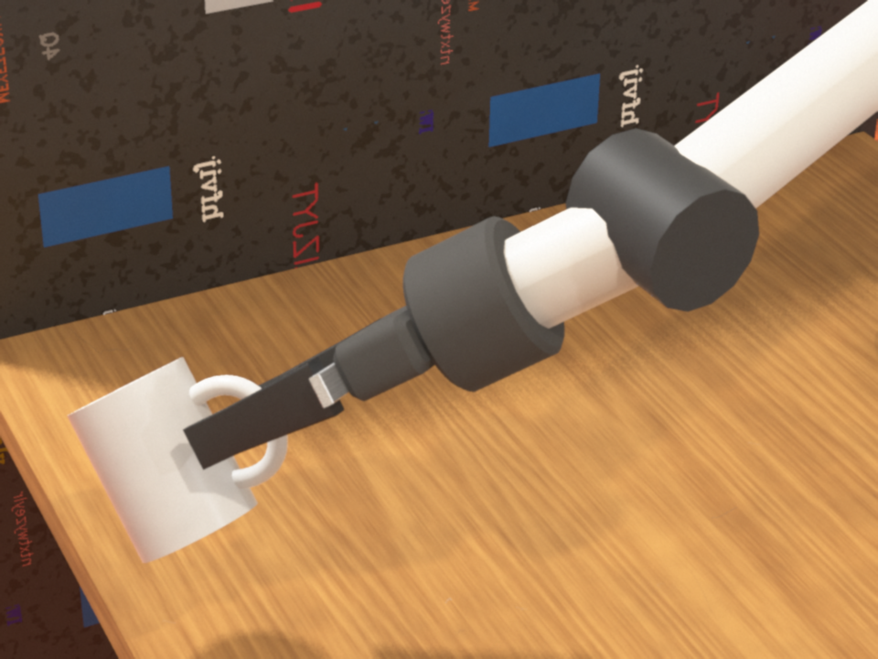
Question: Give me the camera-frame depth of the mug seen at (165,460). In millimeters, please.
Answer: Looking through the camera, the mug seen at (165,460) is about 1000 millimeters away.

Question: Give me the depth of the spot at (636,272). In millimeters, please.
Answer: Looking through the camera, the spot at (636,272) is about 909 millimeters away.

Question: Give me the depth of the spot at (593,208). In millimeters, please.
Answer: Looking through the camera, the spot at (593,208) is about 925 millimeters away.

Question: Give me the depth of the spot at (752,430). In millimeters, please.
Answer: Looking through the camera, the spot at (752,430) is about 1258 millimeters away.

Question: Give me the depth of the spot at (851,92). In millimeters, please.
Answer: Looking through the camera, the spot at (851,92) is about 976 millimeters away.

